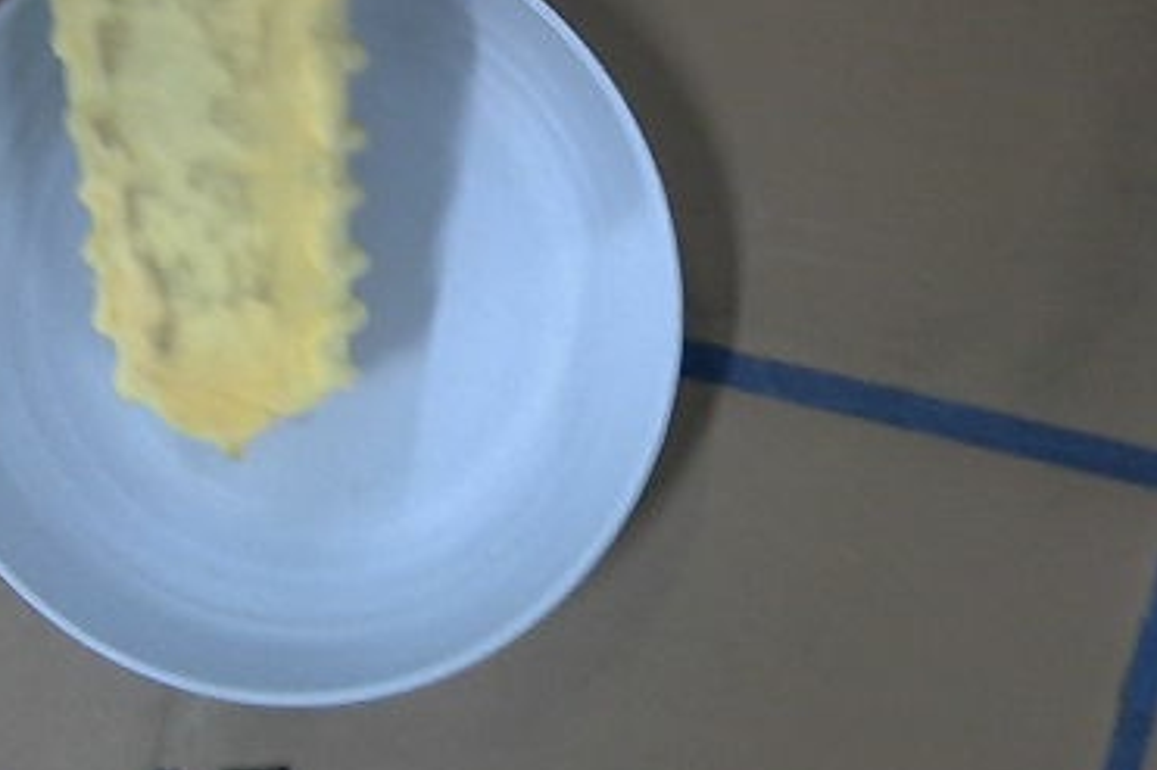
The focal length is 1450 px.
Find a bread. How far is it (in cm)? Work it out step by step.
Location: (210, 160)
Opposite edges: (68, 119), (348, 109)
Span in pixels = √((348 − 68)² + (119 − 109)²) = 280 px
Actual span ≈ 6.3 cm
Depth = focal length × actual span ÷ span in pixels = 1450 × 6.3 ÷ 280 = 32.6 cm
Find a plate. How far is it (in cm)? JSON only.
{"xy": [478, 490], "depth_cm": 37.8}
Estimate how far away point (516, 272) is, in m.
0.38
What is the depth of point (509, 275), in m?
0.38
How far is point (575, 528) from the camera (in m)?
0.36
